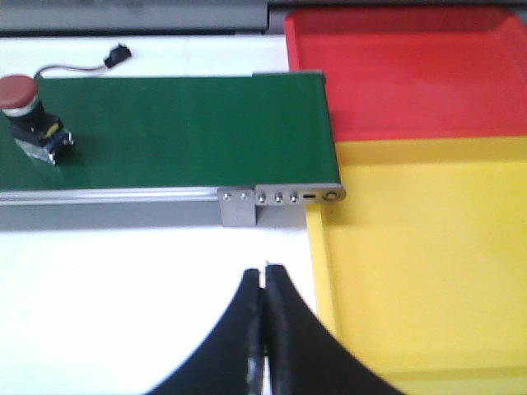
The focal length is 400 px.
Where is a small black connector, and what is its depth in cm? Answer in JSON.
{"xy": [119, 53], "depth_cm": 54.7}
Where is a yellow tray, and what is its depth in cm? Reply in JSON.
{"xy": [420, 257], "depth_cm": 38.4}
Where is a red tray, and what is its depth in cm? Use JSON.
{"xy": [426, 72], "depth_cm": 53.5}
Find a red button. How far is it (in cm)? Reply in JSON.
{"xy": [19, 88], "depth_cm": 31.7}
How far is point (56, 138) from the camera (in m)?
0.352
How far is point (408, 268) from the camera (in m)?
0.378
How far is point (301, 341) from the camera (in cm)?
7.5
